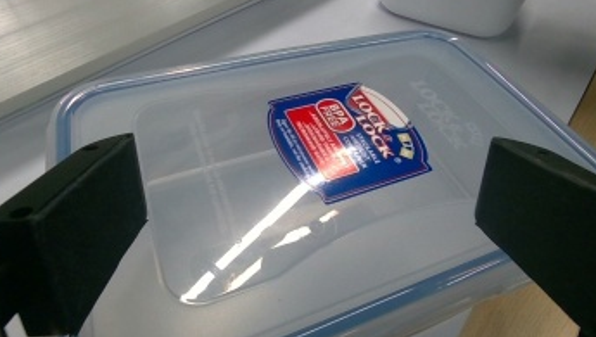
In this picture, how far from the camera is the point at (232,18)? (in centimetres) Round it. Approx. 31 centimetres
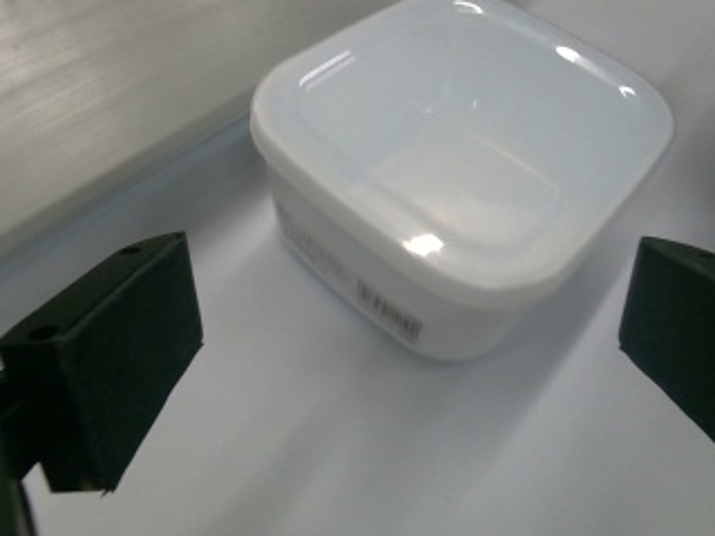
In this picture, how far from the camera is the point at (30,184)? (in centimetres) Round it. Approx. 19 centimetres
